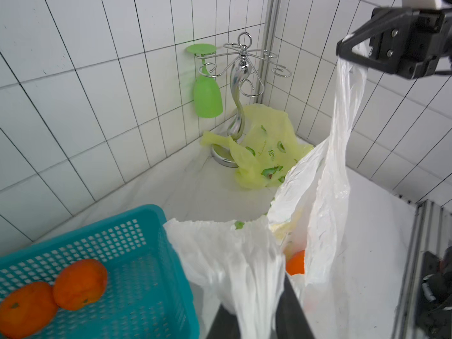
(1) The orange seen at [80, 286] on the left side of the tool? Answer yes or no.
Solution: Yes.
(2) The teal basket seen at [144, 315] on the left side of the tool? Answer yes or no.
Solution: Yes.
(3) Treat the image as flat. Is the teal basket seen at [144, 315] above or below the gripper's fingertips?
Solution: In the image, the teal basket seen at [144, 315] is below the gripper's fingertips.
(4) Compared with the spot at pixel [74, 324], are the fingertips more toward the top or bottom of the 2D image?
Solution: The fingertips are nearer the top of the 2D image than the spot at pixel [74, 324].
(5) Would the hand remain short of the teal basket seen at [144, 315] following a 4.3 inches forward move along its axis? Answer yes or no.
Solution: Yes.
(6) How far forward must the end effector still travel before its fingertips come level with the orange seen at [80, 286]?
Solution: Around 6.6 inches forward.
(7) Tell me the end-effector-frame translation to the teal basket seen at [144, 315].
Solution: It's 8.3 inches left, 13.3 inches down and 6.8 inches forward in the gripper's frame.
